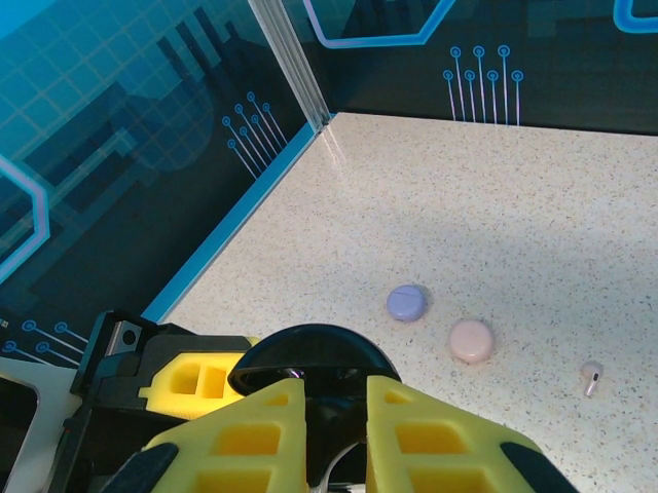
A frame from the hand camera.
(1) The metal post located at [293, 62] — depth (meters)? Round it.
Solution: 0.81
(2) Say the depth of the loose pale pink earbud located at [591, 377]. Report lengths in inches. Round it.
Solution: 15
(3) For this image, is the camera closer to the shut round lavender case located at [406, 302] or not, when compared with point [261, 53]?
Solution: Yes.
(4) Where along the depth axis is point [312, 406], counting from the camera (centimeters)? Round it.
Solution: 9
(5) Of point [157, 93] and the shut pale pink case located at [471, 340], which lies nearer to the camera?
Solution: shut pale pink case located at [471, 340]
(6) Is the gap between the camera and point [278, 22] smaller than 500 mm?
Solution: No.
